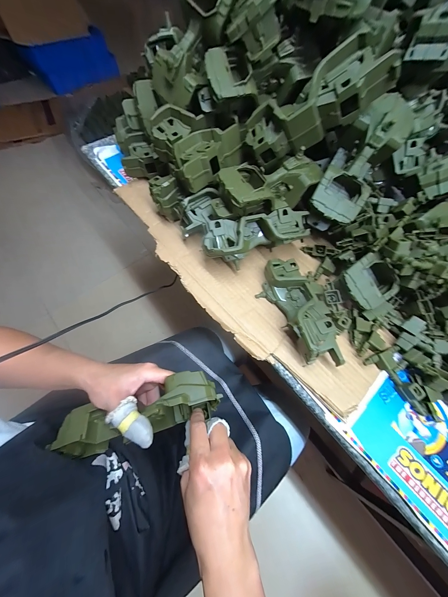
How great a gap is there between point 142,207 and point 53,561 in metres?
0.465

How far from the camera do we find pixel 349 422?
28.7 cm

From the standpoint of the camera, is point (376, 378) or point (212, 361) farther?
point (212, 361)

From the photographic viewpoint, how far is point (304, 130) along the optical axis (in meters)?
0.292

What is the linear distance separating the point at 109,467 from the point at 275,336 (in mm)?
282

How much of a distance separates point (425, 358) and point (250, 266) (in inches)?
11.45

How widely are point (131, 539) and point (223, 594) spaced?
13.6 centimetres

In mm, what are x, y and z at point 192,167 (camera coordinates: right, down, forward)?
(-46, -196, 312)

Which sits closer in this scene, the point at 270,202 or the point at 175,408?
the point at 175,408

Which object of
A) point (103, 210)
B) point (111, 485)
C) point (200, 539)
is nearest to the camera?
point (200, 539)

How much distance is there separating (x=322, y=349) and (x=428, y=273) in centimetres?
17.2

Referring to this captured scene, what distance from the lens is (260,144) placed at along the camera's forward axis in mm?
312

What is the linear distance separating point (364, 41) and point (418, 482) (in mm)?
535

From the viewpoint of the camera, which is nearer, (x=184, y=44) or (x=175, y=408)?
(x=175, y=408)

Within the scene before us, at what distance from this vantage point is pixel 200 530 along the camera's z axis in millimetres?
172

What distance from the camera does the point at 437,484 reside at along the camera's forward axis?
264 mm

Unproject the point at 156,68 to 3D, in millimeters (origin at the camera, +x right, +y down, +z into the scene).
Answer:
(-106, -360, 327)

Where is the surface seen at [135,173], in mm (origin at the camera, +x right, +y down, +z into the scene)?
(-185, -261, 435)

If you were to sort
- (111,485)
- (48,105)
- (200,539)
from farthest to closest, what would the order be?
(48,105) → (111,485) → (200,539)

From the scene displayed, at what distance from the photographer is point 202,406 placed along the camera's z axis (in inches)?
10.44

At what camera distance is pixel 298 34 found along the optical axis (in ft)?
0.890

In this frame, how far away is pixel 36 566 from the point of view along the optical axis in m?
0.143

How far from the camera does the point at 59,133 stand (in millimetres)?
1637
